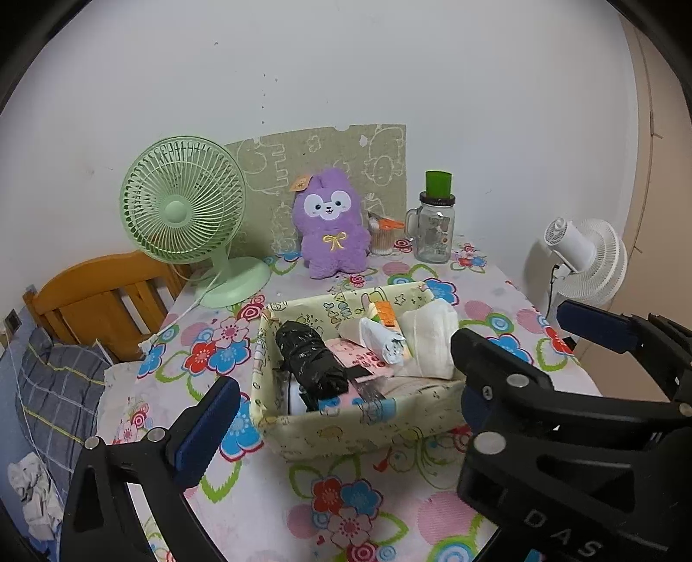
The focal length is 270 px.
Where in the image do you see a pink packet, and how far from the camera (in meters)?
(368, 357), 0.255 meters

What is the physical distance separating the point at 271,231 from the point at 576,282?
0.84 meters

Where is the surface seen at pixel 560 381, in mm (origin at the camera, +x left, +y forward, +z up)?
(-300, 261, -132)

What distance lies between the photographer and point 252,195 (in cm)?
55.5

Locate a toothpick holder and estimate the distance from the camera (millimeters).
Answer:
(383, 238), 566 millimeters

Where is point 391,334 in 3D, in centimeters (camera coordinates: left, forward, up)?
(-3.9, 22.6, -4.6)

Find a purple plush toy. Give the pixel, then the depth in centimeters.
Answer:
(331, 225), 49.6 centimeters

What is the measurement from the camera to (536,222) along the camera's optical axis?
2.186 ft

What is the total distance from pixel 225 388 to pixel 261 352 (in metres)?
0.15

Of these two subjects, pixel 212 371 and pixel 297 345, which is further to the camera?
pixel 212 371

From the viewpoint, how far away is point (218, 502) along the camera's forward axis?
18.2 cm

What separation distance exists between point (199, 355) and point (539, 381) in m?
0.43

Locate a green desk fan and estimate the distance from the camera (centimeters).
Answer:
(181, 201), 32.3 centimeters

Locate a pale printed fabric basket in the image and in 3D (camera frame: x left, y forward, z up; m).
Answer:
(346, 433), at (0.000, 0.188, -0.121)

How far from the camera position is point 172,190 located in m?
0.31

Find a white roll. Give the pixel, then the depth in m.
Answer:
[385,342], 0.226 m

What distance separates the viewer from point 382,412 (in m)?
0.18

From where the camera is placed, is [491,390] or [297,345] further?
[297,345]

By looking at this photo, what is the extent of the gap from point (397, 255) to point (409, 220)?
8.4 cm

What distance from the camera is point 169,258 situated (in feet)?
1.24

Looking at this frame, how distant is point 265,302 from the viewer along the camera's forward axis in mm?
475

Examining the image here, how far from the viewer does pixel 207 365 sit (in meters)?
0.35
